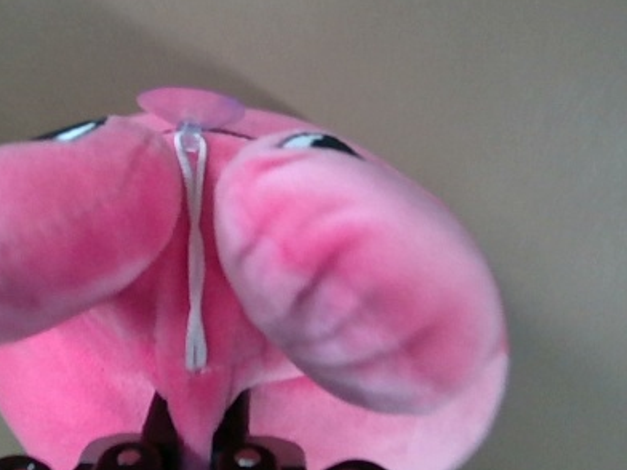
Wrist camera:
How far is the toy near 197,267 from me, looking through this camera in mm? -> I'd say 135 mm.
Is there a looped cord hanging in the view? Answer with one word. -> Yes
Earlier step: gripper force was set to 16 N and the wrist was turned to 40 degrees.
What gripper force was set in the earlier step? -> 16 N
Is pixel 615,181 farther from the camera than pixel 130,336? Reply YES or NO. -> YES.
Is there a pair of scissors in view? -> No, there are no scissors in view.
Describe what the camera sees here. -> A pink plush toy fills much of the view, with two rounded, stuffed parts sticking out towards the camera and dark eyes partly hidden behind them. A clear suction cup with a white string loop hangs down its middle. Dark gripper parts show at the bottom edge, and the background is a plain greyish-brown surface.
